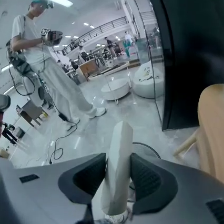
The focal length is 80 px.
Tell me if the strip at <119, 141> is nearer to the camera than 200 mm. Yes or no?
Yes
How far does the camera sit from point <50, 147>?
About 984 mm.
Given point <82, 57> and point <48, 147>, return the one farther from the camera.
It would be point <82, 57>.
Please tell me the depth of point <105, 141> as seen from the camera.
It's 705 mm away.
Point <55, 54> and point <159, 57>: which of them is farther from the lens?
Point <55, 54> sits farther back.
